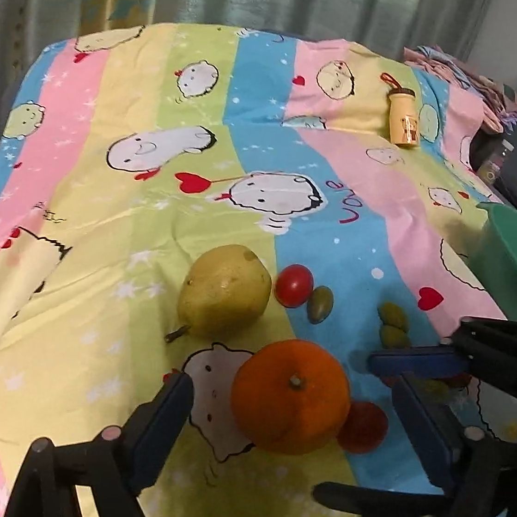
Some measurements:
(1) After mirroring the image top-to-bottom, which would appear higher, the large orange seen at column 291, row 392 or the yellow fruit seen at column 225, row 294?
Solution: the large orange
(2) If the yellow bottle seen at column 402, row 118 were knocked straight sideways toward the closer of the photo's left and right edges, which edge would it head for, right or left?
Solution: right
(3) If this image were a map with north pointing down, which of the yellow bottle seen at column 402, row 118 or the large orange seen at column 291, row 392 would lie further north?
Solution: the large orange
(4) In standard image pixel coordinates, would the check x(the cherry tomato seen at column 294, row 285) < x(the yellow bottle seen at column 402, row 118) pass?
Solution: yes
